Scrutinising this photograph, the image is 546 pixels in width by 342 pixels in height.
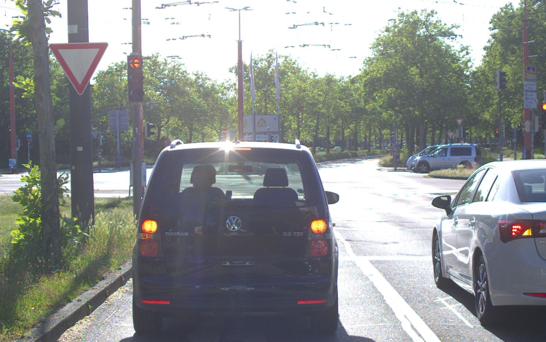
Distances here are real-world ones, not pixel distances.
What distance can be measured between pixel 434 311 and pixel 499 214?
140 cm

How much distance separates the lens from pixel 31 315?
840cm

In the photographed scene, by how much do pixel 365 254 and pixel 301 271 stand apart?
25.2 feet

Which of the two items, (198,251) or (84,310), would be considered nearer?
(198,251)

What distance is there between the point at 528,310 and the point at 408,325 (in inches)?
50.2

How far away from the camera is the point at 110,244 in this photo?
13.8 metres

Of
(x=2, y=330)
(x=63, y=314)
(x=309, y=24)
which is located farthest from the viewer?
(x=309, y=24)

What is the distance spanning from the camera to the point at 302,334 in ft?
27.8

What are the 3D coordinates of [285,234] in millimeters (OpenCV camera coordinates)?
(95, 497, 8042)

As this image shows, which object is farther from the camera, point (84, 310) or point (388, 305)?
point (388, 305)

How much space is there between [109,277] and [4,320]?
326cm

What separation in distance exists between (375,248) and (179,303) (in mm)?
8907

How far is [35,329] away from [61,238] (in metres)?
4.49

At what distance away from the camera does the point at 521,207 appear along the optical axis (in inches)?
340

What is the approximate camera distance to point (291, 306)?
26.1 feet

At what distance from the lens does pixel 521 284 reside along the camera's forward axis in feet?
27.2

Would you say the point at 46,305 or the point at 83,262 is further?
the point at 83,262

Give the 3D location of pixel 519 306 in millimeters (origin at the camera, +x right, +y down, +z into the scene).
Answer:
(2012, 1092, 8348)

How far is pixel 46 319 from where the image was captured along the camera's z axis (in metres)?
8.42

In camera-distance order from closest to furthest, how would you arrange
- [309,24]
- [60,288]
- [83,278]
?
1. [60,288]
2. [83,278]
3. [309,24]

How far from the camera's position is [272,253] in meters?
8.02

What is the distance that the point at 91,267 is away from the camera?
12.2m

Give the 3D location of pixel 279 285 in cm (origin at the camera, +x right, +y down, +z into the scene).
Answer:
(5, 88, 797)
